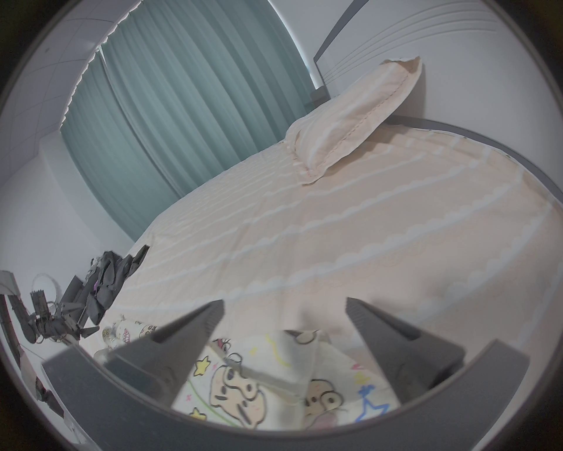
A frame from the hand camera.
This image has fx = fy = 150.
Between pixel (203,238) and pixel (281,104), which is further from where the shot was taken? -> Pixel (281,104) is more distant.
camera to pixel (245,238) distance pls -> Somewhere near 26.8 cm.
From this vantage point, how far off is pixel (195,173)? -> It's roughly 143.5 cm from the lens.
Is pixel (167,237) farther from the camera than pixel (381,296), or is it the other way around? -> Pixel (167,237).
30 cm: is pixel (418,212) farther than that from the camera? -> Nope.
